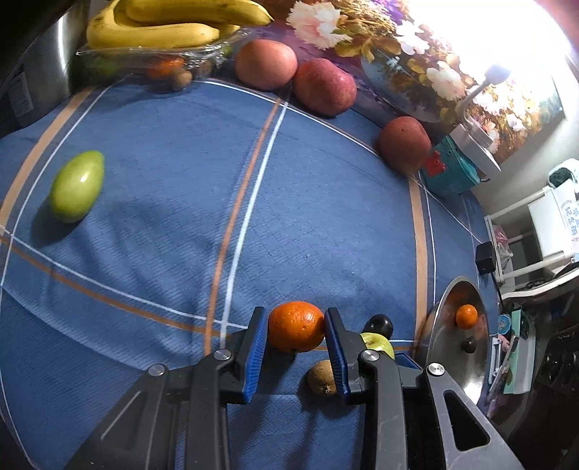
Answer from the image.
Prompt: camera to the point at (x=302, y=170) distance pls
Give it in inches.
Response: 7.6 in

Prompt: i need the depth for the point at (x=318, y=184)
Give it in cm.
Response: 19.6 cm

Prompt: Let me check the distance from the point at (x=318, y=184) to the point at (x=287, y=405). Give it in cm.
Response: 18.5 cm

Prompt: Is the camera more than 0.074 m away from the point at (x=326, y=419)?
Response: yep

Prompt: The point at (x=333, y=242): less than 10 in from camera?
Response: yep

